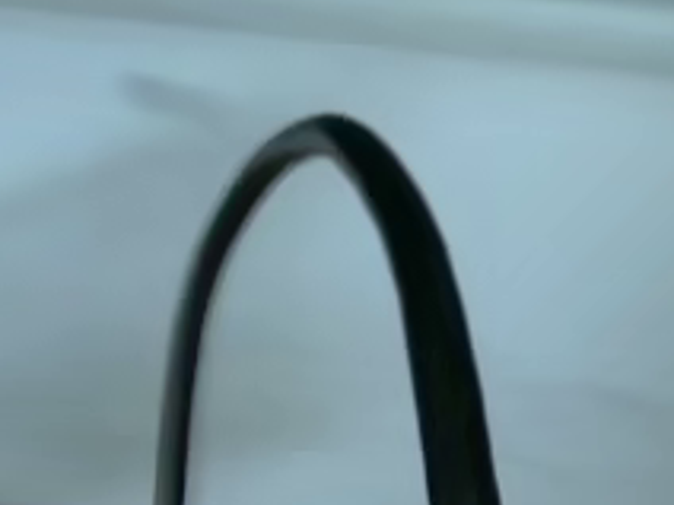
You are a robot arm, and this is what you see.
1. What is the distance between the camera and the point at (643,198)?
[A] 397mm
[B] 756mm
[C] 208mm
[A]
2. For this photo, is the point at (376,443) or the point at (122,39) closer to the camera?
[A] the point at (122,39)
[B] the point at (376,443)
[A]
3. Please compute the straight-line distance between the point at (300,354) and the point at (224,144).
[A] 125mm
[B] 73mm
[A]
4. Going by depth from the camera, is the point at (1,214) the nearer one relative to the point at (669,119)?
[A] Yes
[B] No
[B]
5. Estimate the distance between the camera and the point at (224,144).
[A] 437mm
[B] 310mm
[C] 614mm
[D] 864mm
[A]
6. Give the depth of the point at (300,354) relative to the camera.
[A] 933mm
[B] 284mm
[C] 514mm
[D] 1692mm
[C]
